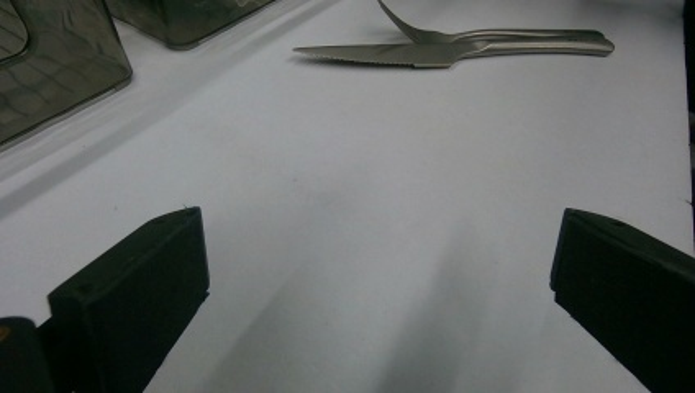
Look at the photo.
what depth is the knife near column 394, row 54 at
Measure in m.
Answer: 0.213 metres
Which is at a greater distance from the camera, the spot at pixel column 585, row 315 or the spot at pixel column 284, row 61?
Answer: the spot at pixel column 284, row 61
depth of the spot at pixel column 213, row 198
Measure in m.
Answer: 0.144 metres
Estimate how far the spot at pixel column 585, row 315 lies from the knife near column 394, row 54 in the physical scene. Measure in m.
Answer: 0.178 metres
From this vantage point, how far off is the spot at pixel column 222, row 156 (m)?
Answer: 0.158 metres
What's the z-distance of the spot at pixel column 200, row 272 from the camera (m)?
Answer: 0.081 metres
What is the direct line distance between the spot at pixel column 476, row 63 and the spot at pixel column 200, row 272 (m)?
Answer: 0.215 metres
